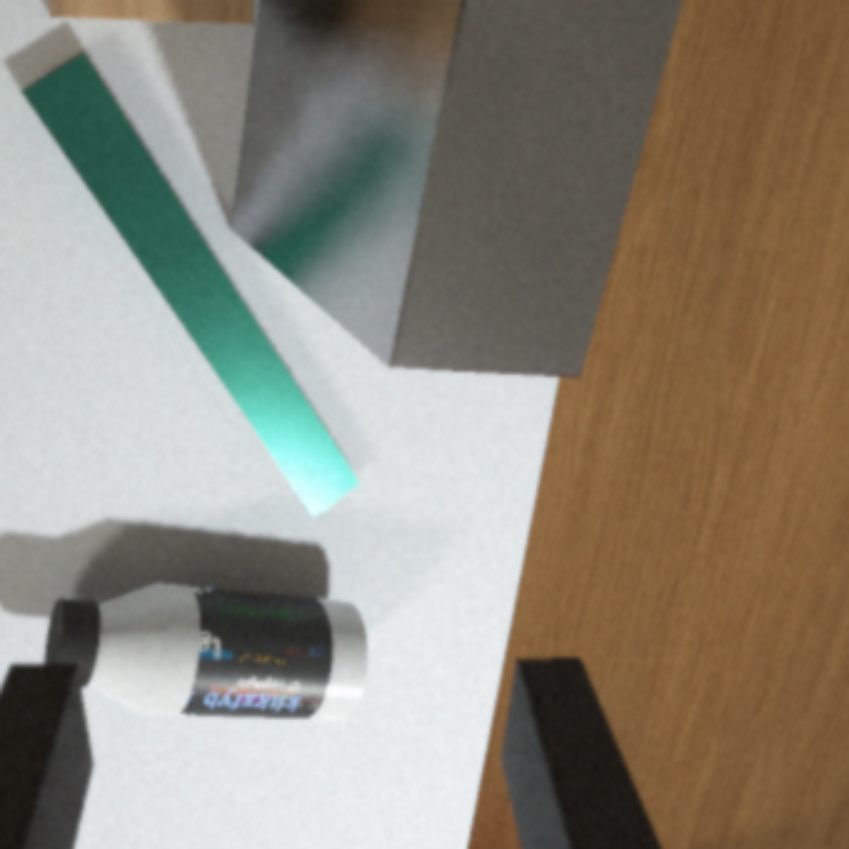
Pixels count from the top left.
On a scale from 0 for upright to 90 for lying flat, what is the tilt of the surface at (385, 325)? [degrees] 1
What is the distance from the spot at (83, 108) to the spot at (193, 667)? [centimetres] 18.8
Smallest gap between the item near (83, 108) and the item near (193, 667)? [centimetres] 3.3
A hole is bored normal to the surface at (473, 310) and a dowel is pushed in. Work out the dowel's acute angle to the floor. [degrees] 90
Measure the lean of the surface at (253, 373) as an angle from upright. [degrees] 90
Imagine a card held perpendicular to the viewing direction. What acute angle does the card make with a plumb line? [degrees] 55
